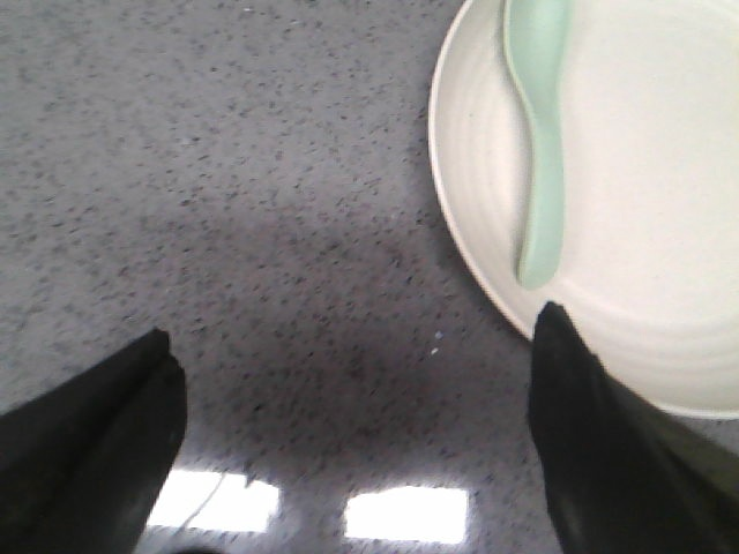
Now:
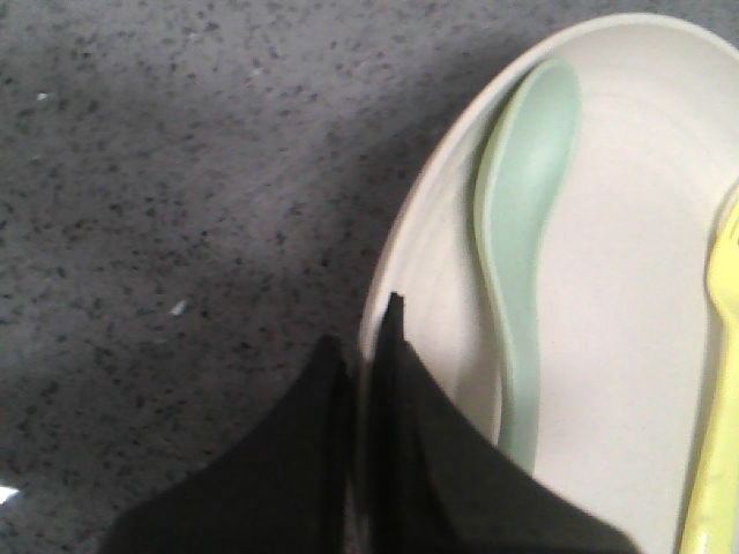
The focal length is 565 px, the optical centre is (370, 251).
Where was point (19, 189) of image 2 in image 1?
[284, 69]
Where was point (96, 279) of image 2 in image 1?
[324, 112]
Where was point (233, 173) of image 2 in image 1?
[394, 52]
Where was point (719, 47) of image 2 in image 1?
out of view
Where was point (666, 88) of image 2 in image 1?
out of view
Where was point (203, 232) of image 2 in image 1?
[379, 85]
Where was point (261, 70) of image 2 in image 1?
out of view
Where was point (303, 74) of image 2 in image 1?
out of view
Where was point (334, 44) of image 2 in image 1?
out of view
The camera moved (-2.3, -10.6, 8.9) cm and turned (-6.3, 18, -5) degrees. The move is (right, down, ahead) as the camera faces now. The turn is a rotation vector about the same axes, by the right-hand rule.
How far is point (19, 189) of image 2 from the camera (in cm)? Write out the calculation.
Same point in image 1: (284, 69)
Lens distortion: small
With the camera's turn undone = (284, 69) rotated by (6.3, -18, 5) degrees = (100, -43)
Shift in y = -43 - 189 = -232 px
Pixels from centre = -43 - 251 = -294 px
Depth = (focal length × move down - pixels from centre × move ahead) / shift = (565 × (-10.6) - (-294) × 8.9) / (-232) = (-5989 - (-2616.6)) / (-232) = -3372.4 / (-232) = 14.5 cm
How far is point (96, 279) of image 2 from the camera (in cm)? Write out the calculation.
Same point in image 1: (324, 112)
Lens distortion: small
With the camera's turn undone = (324, 112) rotated by (6.3, -18, 5) degrees = (146, 17)
Shift in y = 17 - 279 = -262 px
Pixels from centre = 17 - 251 = -234 px
Depth = (focal length × move down - pixels from centre × move ahead) / shift = (565 × (-10.6) - (-234) × 8.9) / (-262) = (-5989 - (-2082.6)) / (-262) = -3906.4 / (-262) = 14.9 cm
